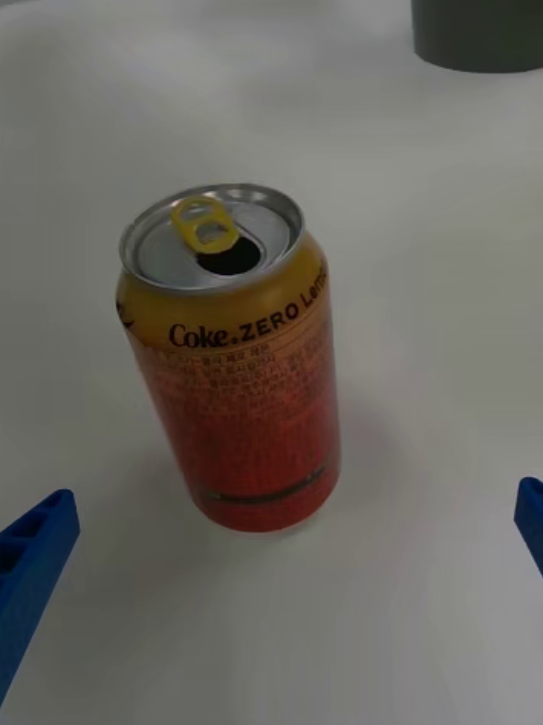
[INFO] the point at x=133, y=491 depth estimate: 10 in
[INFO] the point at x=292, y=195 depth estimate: 17 in
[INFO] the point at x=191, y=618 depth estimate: 9 in
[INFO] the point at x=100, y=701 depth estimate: 8 in
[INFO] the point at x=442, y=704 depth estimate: 8 in
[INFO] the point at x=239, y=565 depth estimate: 9 in
